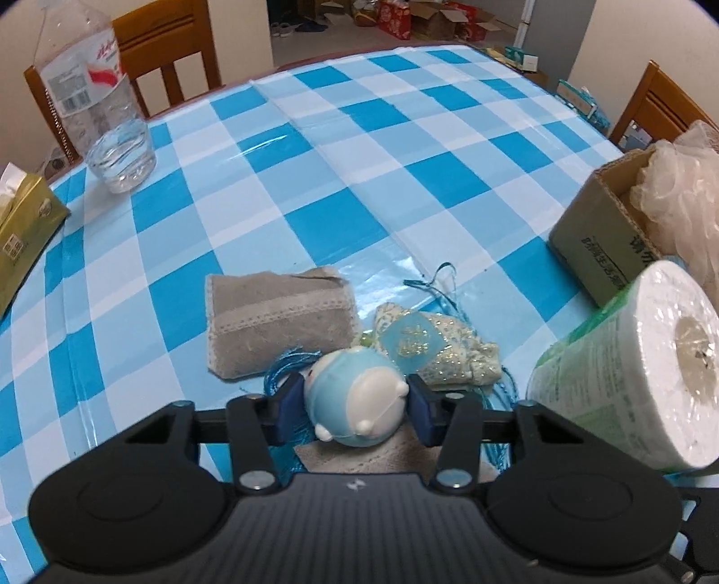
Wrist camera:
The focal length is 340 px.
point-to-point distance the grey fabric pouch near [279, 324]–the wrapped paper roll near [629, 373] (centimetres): 16.9
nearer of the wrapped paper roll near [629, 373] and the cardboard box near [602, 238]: wrapped paper roll
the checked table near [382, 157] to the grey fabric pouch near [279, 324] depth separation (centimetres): 9.4
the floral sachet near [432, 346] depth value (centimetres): 17.1
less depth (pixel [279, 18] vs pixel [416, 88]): pixel [416, 88]
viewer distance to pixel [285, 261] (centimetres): 21.9
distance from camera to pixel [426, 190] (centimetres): 25.5
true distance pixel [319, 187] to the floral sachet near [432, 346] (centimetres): 15.5
